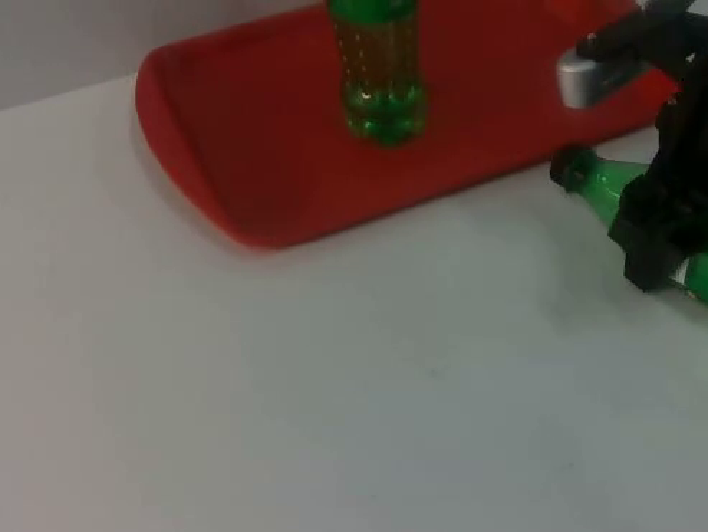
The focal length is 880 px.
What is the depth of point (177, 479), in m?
0.463
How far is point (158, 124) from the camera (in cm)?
60.5
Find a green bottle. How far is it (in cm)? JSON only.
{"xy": [375, 29], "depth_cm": 56.1}
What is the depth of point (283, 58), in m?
0.705
